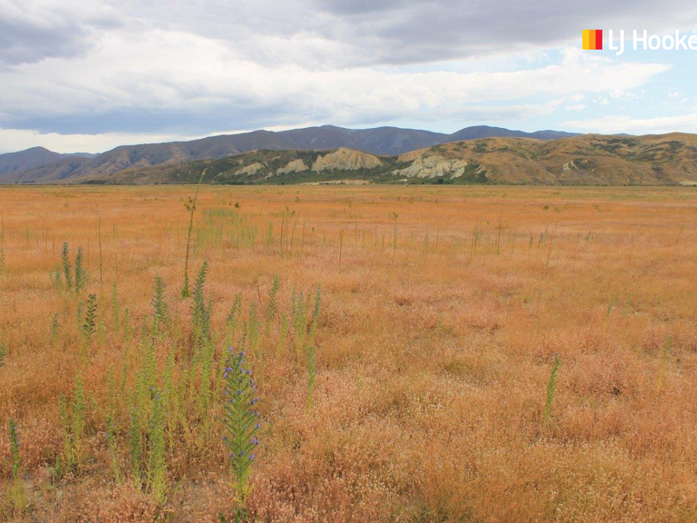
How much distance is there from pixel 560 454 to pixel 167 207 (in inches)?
1419

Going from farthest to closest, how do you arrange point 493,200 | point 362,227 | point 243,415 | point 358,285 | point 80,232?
point 493,200 → point 362,227 → point 80,232 → point 358,285 → point 243,415

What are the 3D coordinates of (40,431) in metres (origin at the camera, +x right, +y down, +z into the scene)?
(-2.98, 1.64, 3.83)

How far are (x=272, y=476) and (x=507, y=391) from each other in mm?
3003

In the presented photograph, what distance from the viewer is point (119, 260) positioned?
12169 millimetres

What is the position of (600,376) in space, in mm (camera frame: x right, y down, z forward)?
(3471, 1588, 5420)

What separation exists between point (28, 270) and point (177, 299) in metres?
5.42

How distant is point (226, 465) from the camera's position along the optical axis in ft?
11.7

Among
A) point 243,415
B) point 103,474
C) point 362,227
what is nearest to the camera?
point 243,415

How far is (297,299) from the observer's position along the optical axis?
853 cm

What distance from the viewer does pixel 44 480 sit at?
3.37 meters

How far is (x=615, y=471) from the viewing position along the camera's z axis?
346 cm

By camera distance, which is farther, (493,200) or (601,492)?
(493,200)

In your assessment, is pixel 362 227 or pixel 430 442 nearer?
pixel 430 442

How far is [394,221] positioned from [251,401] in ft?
75.6

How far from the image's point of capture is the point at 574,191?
7645cm

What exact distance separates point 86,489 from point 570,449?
4.29 metres

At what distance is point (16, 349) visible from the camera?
221 inches

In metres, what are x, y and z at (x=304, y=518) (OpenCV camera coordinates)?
(-0.33, 1.90, 2.92)

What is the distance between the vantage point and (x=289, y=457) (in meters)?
3.60

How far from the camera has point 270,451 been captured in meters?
3.72

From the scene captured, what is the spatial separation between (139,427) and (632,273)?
13.3m

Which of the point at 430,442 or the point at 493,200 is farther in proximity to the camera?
the point at 493,200
